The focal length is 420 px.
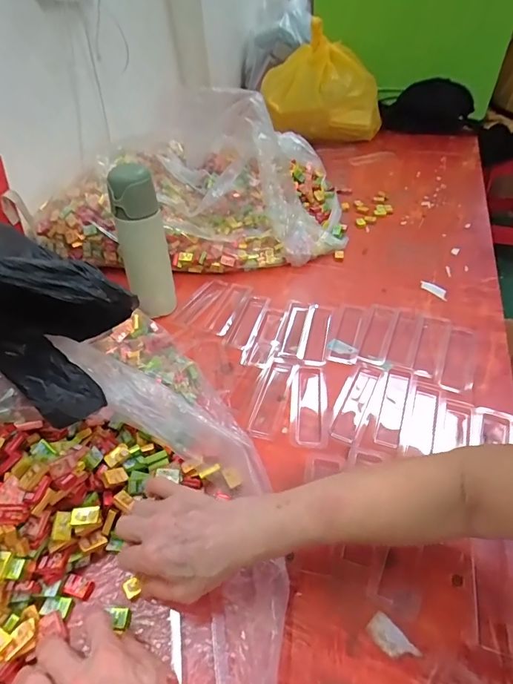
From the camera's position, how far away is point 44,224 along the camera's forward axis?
81.0 cm

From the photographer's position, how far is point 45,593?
39.4 cm

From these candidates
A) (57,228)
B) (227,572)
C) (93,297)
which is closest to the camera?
(227,572)

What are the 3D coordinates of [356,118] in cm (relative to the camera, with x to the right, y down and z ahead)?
(28.3, -63.0, 118.0)

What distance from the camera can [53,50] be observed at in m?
0.916

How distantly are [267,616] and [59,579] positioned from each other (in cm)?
20.0

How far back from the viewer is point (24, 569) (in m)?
0.391

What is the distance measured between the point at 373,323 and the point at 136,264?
1.265 feet

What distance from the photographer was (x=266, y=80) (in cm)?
125.9

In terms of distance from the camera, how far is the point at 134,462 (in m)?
0.466

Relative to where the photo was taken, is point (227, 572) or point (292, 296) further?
point (292, 296)

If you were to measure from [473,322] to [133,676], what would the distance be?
2.046 feet

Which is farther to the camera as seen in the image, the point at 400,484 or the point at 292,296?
the point at 292,296

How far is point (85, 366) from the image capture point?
0.477 m

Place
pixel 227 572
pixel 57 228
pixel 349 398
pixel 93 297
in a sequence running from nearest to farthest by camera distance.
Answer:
pixel 227 572 < pixel 93 297 < pixel 349 398 < pixel 57 228

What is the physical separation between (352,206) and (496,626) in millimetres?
826

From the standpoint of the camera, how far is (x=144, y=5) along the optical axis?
120.2 cm

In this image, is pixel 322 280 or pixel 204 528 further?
pixel 322 280

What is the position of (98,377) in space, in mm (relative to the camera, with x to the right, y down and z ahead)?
(-178, 41, 473)

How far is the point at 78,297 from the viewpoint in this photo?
39.4cm

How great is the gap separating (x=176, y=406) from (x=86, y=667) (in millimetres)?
241

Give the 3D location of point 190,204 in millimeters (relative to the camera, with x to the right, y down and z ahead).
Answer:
(-143, -300, 912)

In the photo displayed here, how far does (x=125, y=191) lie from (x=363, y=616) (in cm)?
56.0
